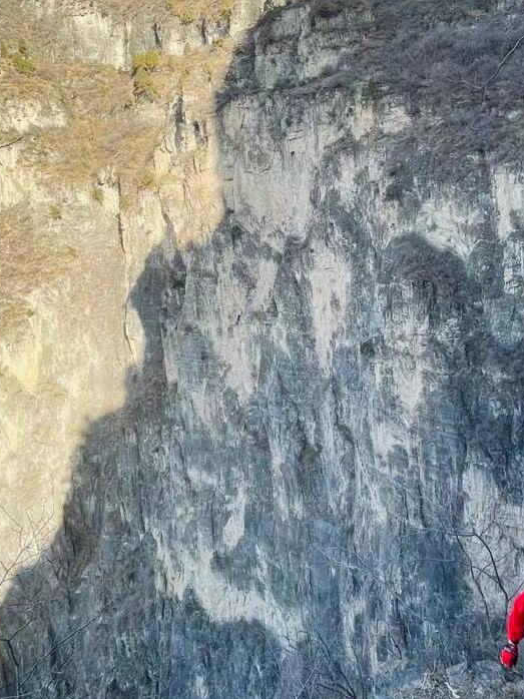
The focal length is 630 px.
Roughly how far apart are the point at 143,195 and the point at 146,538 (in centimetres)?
1006

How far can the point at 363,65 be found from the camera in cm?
1451

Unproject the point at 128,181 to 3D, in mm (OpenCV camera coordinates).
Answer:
(-4025, -5287, 19425)

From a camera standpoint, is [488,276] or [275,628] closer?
[488,276]

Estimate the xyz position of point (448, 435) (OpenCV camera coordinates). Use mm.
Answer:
(3667, 1593, 12214)

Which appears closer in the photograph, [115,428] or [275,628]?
[275,628]

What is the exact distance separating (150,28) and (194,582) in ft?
55.7

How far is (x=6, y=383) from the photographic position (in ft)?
64.0

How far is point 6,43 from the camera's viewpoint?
20.9 meters

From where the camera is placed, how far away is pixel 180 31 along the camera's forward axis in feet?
62.6

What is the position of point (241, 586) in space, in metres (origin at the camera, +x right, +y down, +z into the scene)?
(-0.36, 5.87, 17.53)

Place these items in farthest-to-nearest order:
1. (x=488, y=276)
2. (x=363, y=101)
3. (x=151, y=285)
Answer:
(x=151, y=285) → (x=363, y=101) → (x=488, y=276)

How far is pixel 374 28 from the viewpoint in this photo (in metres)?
15.3

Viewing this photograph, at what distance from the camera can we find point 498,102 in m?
11.7

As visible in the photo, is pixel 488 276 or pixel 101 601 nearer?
pixel 488 276

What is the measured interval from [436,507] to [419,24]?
11566 millimetres

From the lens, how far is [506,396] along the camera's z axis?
1134 centimetres

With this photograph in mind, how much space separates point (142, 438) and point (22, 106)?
11.1 metres

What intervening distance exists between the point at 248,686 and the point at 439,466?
27.7ft

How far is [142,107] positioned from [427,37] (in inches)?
376

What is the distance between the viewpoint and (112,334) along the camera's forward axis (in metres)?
20.3

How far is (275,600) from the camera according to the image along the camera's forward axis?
16.7m

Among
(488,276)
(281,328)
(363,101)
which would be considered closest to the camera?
(488,276)
